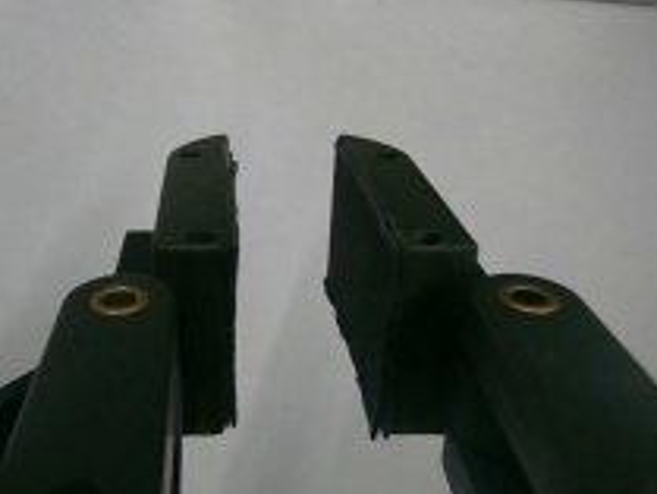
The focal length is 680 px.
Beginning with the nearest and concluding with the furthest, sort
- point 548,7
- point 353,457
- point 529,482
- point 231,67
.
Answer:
point 529,482
point 353,457
point 231,67
point 548,7

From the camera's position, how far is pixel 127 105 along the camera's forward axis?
6.59 inches

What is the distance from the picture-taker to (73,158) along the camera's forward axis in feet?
0.516

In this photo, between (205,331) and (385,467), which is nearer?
(205,331)

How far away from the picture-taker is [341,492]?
5.78 inches

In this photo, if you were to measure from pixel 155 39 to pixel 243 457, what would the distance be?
0.110 meters

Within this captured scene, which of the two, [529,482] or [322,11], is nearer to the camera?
[529,482]

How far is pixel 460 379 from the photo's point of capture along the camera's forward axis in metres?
0.080

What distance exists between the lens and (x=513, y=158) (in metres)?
0.197

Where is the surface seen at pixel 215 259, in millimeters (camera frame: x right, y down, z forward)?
(-14, 2, 81)

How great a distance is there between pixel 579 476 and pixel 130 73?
0.150 meters

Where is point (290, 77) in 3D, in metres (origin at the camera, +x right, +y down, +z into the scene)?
(-0.011, -0.047, 0.186)

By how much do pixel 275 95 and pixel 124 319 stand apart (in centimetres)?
12.0

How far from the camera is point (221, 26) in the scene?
7.32 inches

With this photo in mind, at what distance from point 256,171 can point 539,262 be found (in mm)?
77

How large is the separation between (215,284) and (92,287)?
15 mm

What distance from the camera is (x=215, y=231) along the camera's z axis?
85 millimetres

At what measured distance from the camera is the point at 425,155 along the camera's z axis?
189 mm

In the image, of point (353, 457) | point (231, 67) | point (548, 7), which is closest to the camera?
point (353, 457)

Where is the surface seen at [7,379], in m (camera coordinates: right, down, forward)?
(-0.066, 0.027, 0.134)

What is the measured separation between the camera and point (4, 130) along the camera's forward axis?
6.08 inches

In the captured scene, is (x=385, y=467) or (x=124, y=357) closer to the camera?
(x=124, y=357)

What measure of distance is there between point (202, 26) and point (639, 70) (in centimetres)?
13.9
